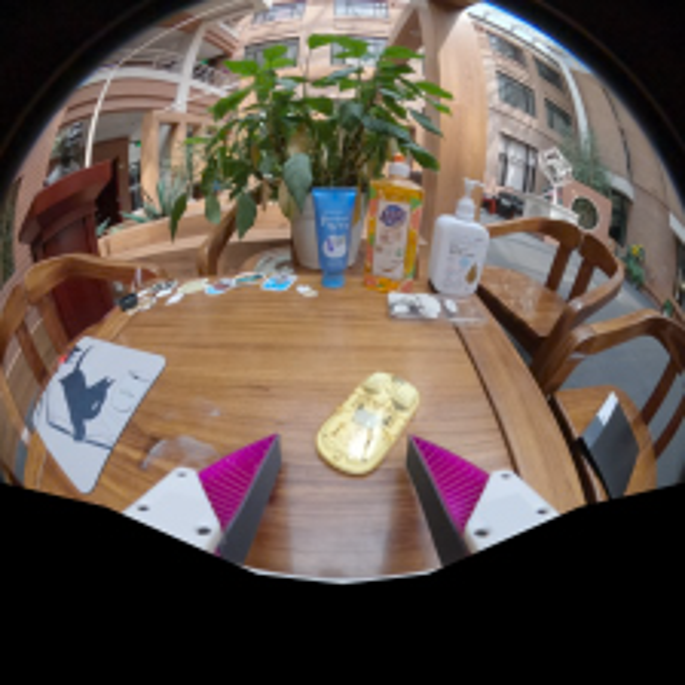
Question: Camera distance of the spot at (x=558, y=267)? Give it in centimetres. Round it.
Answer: 93 centimetres

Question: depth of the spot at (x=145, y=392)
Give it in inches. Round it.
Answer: 9 inches

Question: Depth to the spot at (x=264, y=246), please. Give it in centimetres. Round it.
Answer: 140 centimetres

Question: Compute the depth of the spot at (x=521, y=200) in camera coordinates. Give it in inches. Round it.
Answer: 172 inches

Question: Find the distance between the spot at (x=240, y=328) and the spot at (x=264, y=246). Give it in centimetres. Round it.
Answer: 122 centimetres

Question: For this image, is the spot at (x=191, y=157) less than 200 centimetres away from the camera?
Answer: no

